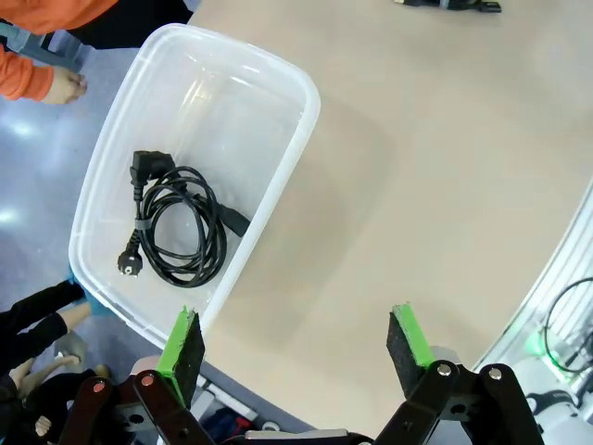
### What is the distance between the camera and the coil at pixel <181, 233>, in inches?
approx. 17.1 in

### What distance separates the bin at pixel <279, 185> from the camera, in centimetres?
approx. 30.9 cm

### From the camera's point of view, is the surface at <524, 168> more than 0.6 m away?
no

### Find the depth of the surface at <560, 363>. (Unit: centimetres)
approx. 48.1 cm

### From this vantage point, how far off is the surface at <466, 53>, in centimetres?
approx. 34.2 cm

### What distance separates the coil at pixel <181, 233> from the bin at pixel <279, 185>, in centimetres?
approx. 19.3 cm

